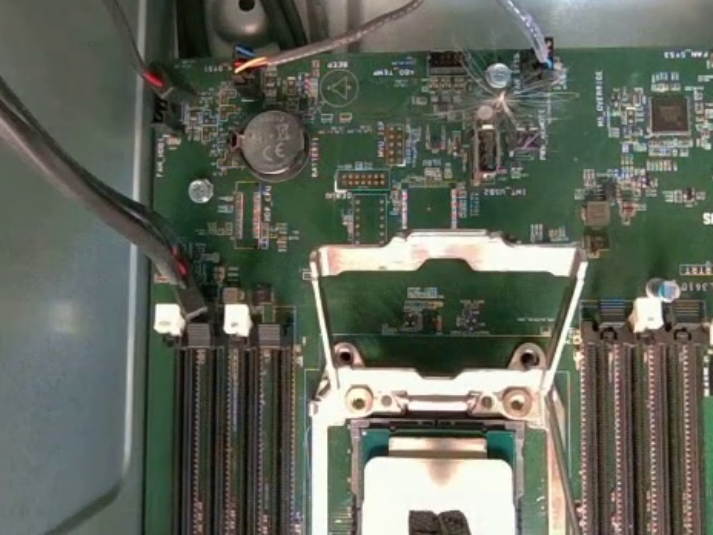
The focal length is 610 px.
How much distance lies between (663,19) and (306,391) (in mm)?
169

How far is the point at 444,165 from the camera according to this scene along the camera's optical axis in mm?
189

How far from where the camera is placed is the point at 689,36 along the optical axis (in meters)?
0.199

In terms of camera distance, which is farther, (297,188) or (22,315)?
(297,188)

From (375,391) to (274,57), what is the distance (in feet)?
0.332

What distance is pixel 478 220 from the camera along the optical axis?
187 mm

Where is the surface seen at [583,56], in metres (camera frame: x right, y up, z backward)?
(0.071, 0.066, -0.188)

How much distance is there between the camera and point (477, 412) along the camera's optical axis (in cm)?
18.0

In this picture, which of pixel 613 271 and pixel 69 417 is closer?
pixel 69 417

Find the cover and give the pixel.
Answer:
(449, 246)

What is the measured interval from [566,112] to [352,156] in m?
0.067

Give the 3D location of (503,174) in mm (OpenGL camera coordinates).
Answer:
(45, 29, -187)

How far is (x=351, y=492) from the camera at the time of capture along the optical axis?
0.185m

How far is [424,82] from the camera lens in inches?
7.53

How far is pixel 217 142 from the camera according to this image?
7.71 inches

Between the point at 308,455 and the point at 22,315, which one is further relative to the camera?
the point at 308,455

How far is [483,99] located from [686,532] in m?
0.141

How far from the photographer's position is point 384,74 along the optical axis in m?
0.193

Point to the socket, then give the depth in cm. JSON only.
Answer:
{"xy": [358, 491], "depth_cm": 18.3}

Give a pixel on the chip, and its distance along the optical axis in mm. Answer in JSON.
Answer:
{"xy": [403, 486], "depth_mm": 177}
